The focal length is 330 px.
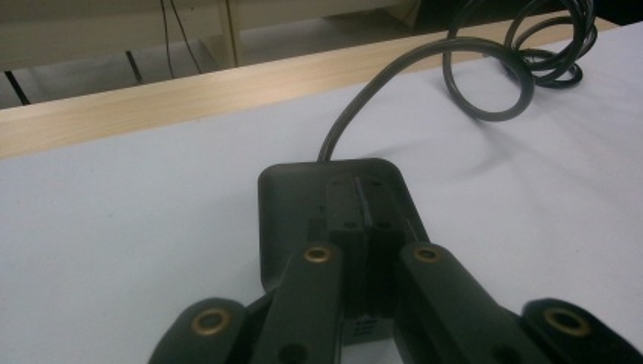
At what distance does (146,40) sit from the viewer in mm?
1138

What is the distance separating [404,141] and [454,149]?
0.119ft

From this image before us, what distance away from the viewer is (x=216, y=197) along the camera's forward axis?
197 mm

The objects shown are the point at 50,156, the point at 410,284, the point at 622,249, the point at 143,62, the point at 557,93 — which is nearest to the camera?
the point at 410,284

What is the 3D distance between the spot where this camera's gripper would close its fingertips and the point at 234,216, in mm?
97

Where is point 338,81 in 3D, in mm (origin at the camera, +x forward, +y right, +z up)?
(327, 17, 100)

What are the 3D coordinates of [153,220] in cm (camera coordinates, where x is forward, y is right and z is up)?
(18.4, -9.4, -2.2)

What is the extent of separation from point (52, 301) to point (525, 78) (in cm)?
26.9

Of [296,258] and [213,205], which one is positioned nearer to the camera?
[296,258]

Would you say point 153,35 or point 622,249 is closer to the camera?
point 622,249

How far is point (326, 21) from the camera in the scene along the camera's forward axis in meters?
1.83

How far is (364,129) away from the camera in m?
0.25

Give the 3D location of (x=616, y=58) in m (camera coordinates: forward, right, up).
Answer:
(0.353, 0.318, 0.134)

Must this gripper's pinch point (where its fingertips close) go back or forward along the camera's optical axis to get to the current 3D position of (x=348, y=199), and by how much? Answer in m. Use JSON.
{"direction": "back", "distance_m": 0.018}

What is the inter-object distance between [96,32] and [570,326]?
1369 millimetres

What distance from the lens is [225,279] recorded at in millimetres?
163

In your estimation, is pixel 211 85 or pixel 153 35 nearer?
pixel 211 85

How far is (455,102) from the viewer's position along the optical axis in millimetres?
277

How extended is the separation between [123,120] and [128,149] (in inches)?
2.75

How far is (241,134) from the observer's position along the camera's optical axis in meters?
0.24

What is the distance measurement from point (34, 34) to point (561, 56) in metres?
1.34

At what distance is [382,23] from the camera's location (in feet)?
6.11

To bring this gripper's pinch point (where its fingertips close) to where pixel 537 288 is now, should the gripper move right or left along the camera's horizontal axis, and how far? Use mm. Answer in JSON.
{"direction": "right", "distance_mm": 102}

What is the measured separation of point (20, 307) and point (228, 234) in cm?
9.6

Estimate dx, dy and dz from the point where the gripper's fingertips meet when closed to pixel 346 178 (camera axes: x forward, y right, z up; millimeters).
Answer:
(0, -1, 9)

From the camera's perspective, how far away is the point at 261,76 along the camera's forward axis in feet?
1.07

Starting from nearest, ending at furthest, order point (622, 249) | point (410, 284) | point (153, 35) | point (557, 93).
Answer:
point (410, 284), point (622, 249), point (557, 93), point (153, 35)
